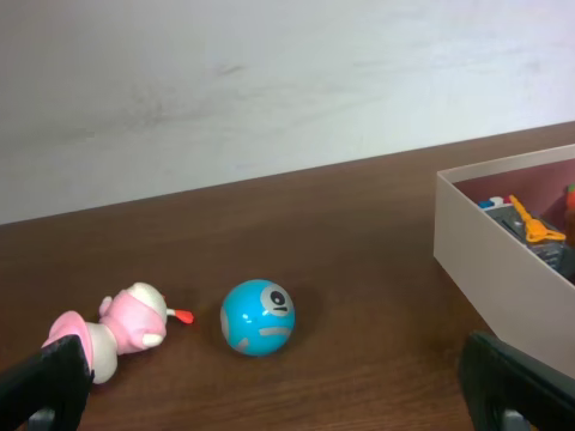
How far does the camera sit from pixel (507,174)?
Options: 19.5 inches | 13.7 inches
13.7 inches
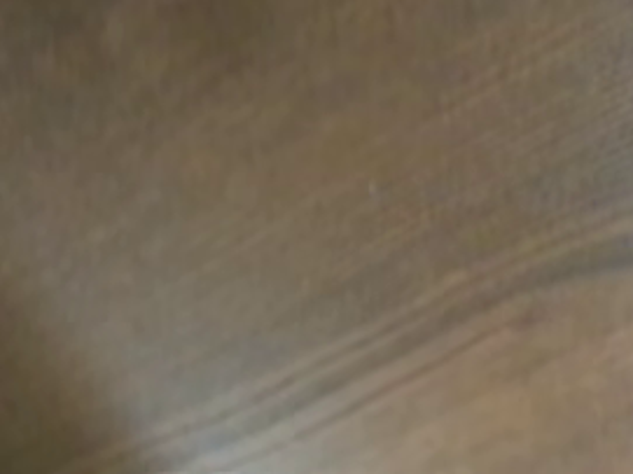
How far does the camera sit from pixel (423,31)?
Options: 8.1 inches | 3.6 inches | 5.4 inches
8.1 inches
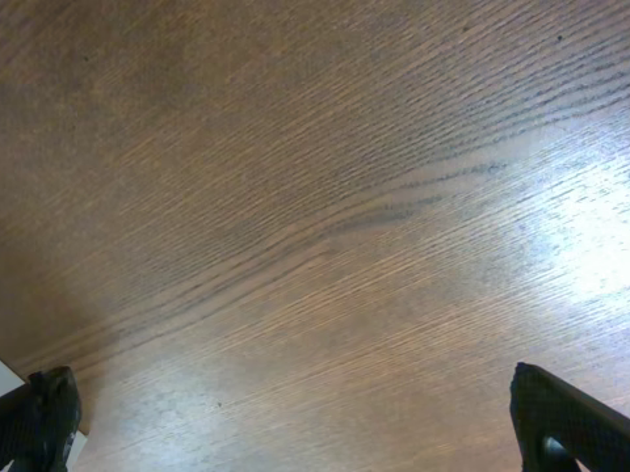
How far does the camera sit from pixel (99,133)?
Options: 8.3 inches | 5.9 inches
8.3 inches
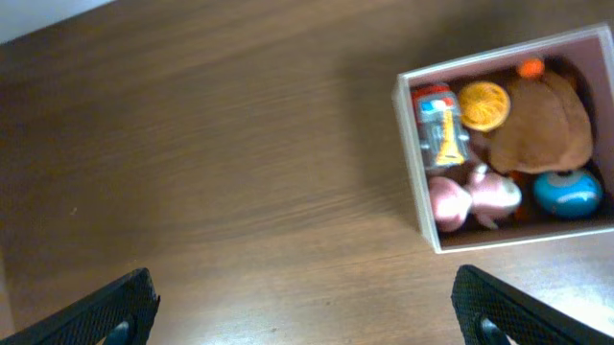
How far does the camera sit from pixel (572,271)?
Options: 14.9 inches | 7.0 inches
14.9 inches
